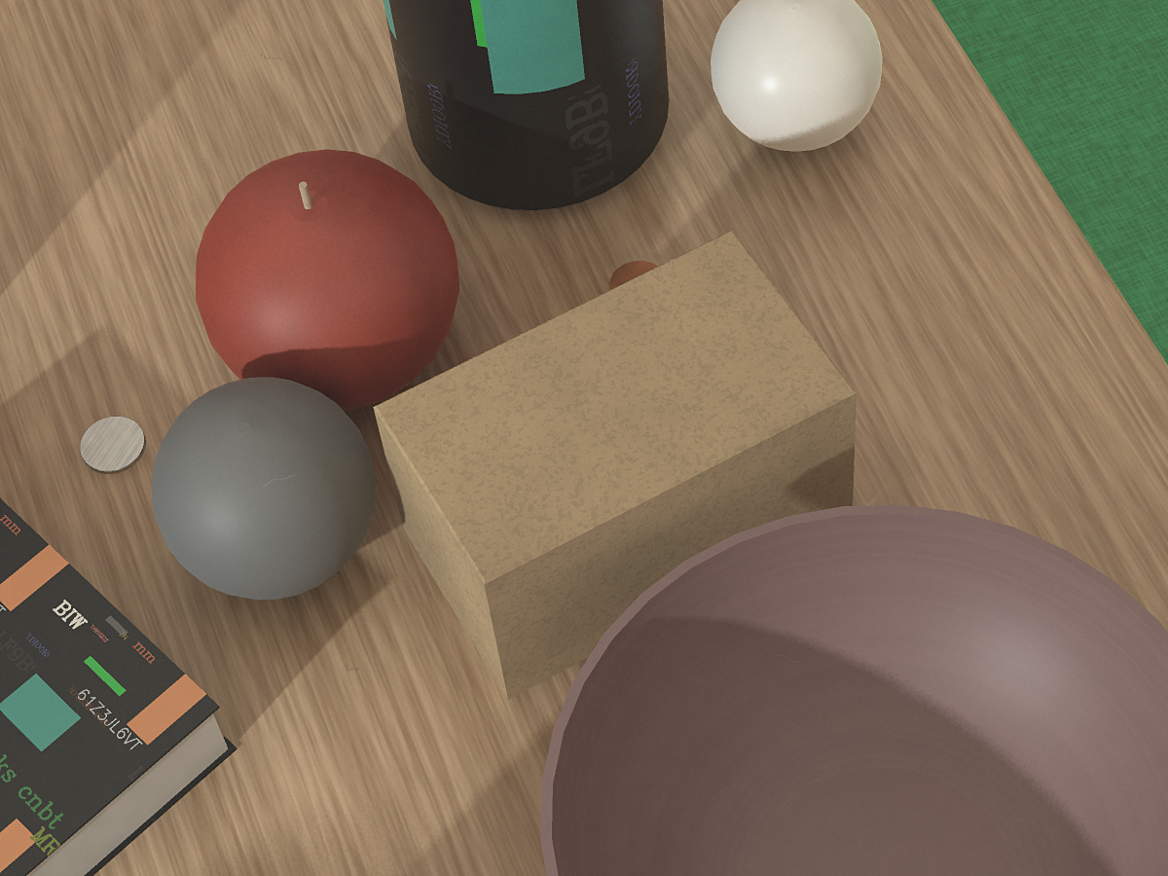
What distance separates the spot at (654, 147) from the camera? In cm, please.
86.1cm
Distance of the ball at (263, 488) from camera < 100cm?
yep
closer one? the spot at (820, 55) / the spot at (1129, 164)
the spot at (820, 55)
